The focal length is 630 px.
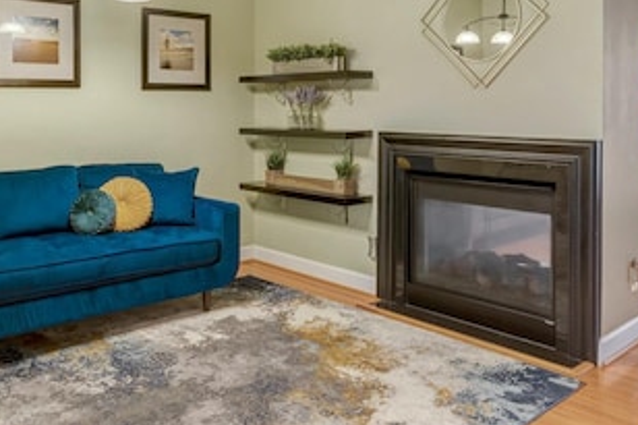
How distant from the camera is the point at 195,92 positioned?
181 inches

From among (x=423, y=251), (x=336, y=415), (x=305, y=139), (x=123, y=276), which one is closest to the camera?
(x=336, y=415)

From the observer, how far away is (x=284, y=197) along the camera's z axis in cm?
486

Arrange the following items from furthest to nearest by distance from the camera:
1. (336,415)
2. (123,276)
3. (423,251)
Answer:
1. (423,251)
2. (123,276)
3. (336,415)

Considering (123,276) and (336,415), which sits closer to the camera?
(336,415)

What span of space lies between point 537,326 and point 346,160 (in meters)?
1.58

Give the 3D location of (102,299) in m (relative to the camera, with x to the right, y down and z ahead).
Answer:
(-1.13, 0.44, 3.28)

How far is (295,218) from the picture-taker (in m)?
4.82

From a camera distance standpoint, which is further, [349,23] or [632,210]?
[349,23]

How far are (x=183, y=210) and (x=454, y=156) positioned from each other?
166 centimetres

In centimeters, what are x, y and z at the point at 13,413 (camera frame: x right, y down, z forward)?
(-123, 79, 256)

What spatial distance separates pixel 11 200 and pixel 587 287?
9.95 feet

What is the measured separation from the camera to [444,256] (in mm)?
3867

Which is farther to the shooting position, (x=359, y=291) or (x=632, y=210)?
(x=359, y=291)

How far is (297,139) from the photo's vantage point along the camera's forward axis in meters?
4.72

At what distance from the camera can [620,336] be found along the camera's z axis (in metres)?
3.42

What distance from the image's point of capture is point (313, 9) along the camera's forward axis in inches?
175

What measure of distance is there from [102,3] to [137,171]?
1161mm

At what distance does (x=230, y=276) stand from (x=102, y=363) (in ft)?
3.24

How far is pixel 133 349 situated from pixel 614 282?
2.42 m

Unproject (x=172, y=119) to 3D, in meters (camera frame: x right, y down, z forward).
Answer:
(-1.08, -0.69, 4.51)

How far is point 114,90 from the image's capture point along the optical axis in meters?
4.16

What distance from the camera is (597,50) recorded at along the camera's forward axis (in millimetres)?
3110
